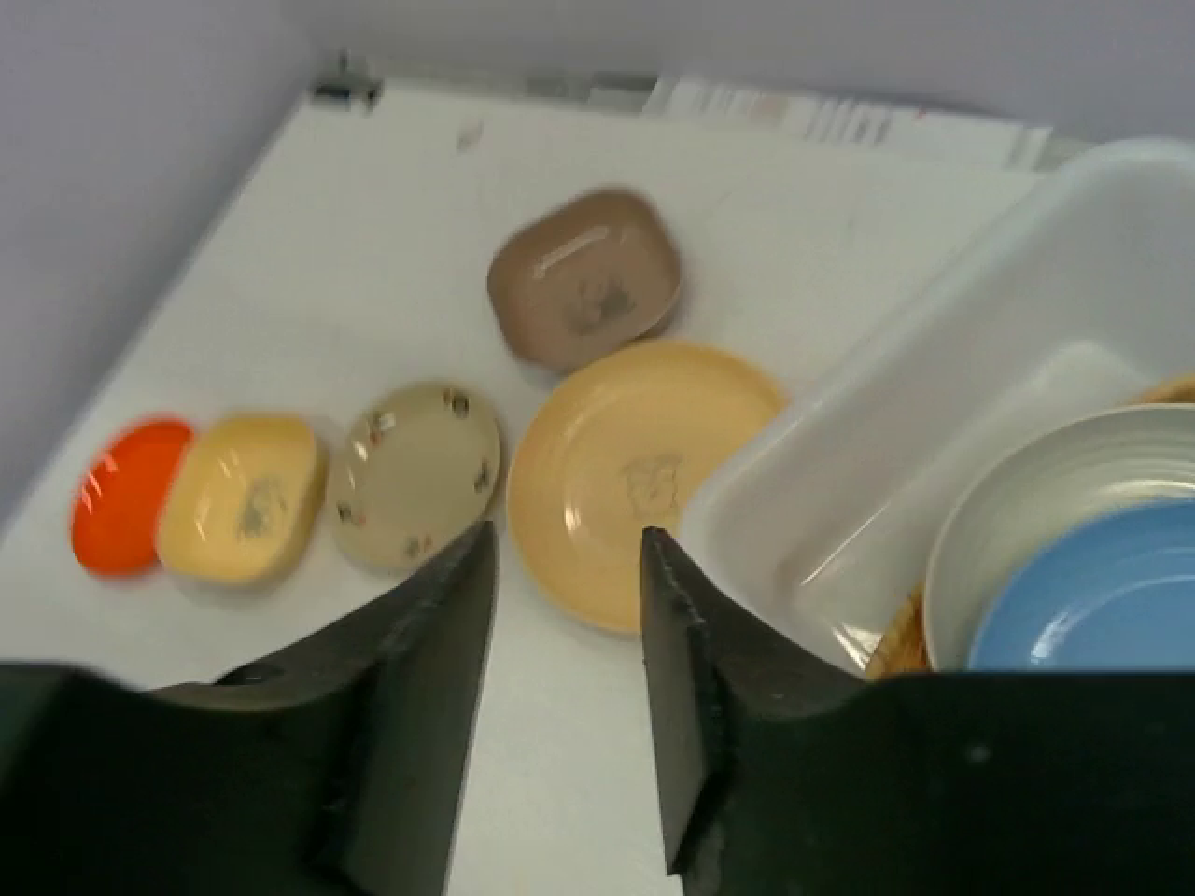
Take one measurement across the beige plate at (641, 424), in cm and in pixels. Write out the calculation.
Real size ~ 19.4 cm
Edges: (544, 588), (701, 347)
Apparent size = sqrt((701 - 544)**2 + (588 - 347)**2) = 288 px
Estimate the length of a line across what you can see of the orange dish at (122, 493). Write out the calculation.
Real size ~ 14.8 cm
Edges: (102, 576), (148, 420)
Apparent size = sqrt((148 - 102)**2 + (576 - 420)**2) = 163 px
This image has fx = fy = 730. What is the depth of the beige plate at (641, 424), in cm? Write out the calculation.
Distance from the camera = focal length * real size / apparent size = 730 * 19.4 / 288 = 49.2 cm
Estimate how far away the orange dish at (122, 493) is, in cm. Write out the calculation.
Distance from the camera = focal length * real size / apparent size = 730 * 14.8 / 163 = 66.3 cm
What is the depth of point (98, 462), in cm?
67.8
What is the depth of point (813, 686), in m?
0.07
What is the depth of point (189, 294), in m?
0.76
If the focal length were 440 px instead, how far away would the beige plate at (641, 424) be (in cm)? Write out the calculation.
Distance from the camera = focal length * real size / apparent size = 440 * 19.4 / 288 = 29.6 cm
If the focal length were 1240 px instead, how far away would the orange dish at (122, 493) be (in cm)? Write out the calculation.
Distance from the camera = focal length * real size / apparent size = 1240 * 14.8 / 163 = 112.6 cm
